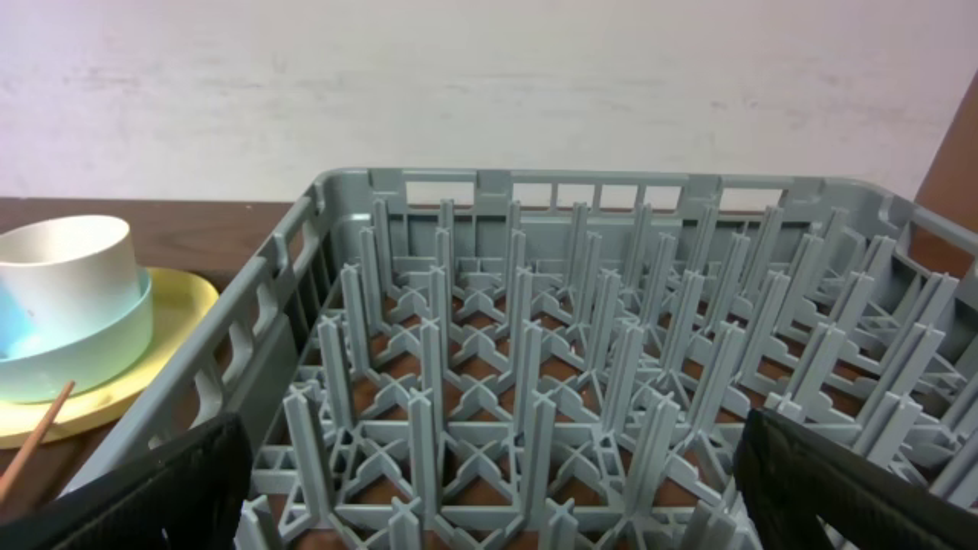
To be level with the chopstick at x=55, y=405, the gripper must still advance 5.9 in.
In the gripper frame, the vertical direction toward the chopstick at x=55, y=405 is down.
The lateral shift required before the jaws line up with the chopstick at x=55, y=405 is 9.7 in to the left.
